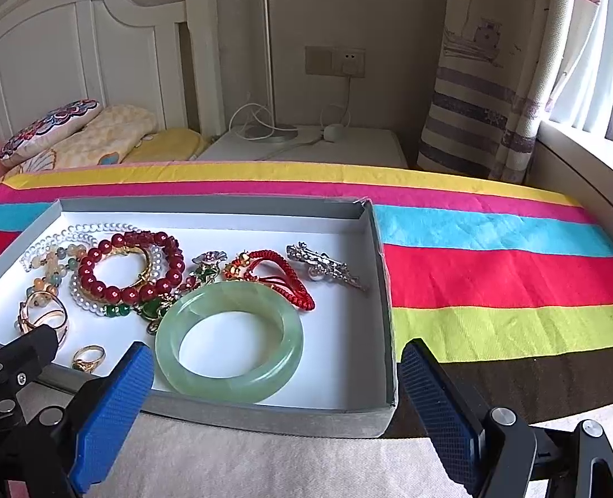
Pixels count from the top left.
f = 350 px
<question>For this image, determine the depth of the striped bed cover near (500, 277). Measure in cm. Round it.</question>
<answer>23</answer>
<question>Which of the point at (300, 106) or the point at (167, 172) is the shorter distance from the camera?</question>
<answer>point at (167, 172)</answer>
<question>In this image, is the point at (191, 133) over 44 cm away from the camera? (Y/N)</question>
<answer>Y</answer>
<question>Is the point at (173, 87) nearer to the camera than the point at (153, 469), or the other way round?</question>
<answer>point at (153, 469)</answer>
